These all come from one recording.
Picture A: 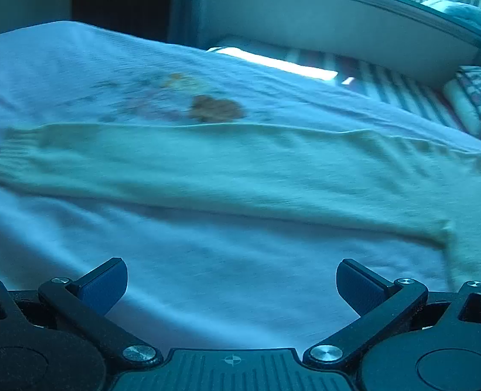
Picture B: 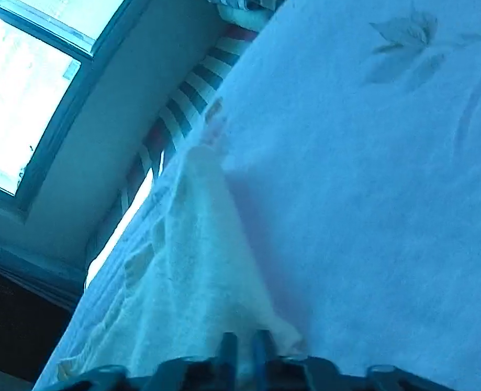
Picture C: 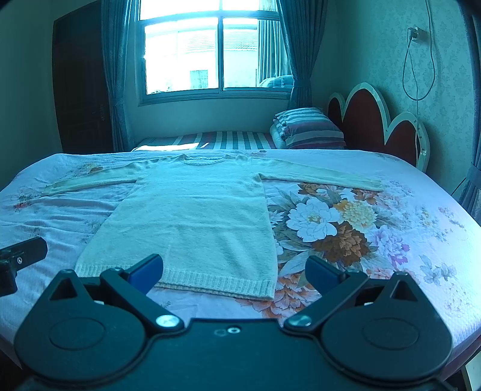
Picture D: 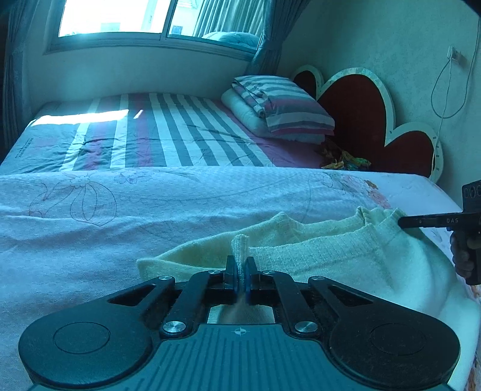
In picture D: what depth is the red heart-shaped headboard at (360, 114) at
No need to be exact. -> Measured from the camera, the red heart-shaped headboard at (360, 114) is 125 cm away.
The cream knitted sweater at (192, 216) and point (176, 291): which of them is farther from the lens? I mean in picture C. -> In terms of distance to the camera, between the cream knitted sweater at (192, 216) and point (176, 291) the larger belongs to the cream knitted sweater at (192, 216).
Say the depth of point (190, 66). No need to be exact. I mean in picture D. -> Point (190, 66) sits 140 cm from the camera.
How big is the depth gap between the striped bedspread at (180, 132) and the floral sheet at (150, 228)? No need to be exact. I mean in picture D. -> The front-to-back separation from the floral sheet at (150, 228) back to the striped bedspread at (180, 132) is 84 cm.
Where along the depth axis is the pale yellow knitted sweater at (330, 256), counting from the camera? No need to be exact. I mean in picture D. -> The range from the camera to the pale yellow knitted sweater at (330, 256) is 19 cm.
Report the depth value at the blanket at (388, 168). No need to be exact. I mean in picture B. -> Seen from the camera, the blanket at (388, 168) lies at a depth of 15 cm.
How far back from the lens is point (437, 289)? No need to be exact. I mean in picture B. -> From the look of it, point (437, 289) is 11 cm from the camera.
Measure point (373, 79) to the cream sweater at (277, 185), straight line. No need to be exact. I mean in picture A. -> The cream sweater at (277, 185) lies at a distance from point (373, 79) of about 152 cm.
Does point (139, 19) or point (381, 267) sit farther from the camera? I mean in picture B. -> Comparing point (139, 19) with point (381, 267), the object at greater depth is point (139, 19).
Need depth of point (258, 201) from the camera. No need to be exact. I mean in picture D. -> Point (258, 201) lies at roughly 25 cm from the camera.
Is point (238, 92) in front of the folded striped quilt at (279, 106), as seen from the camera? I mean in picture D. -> No.
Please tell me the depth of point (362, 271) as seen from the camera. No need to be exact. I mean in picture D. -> Point (362, 271) appears at a camera distance of 19 cm.
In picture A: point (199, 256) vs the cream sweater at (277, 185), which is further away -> Given point (199, 256) and the cream sweater at (277, 185), the farther one from the lens is the cream sweater at (277, 185).
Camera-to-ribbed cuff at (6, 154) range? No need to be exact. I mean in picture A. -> The ribbed cuff at (6, 154) is at a depth of 22 cm.
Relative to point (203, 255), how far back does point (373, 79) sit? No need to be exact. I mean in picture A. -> Seen from the camera, point (373, 79) lies further off than point (203, 255) by about 129 cm.
